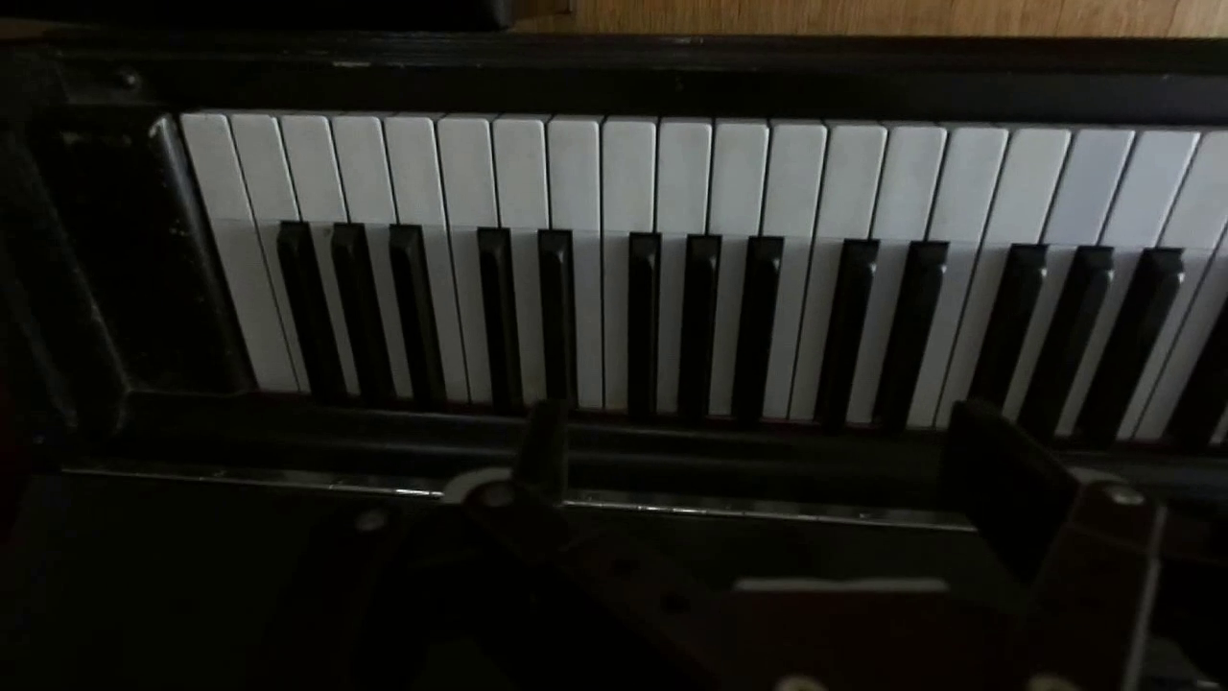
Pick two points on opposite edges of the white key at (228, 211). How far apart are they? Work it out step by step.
Physical span ≈ 14.3 cm
Edge pixels: (201, 113), (277, 390)
Span in the image = √((277 − 201)² + (390 − 113)²) = 287 px
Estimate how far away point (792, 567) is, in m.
0.307
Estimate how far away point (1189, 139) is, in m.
0.275
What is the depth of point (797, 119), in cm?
30.2
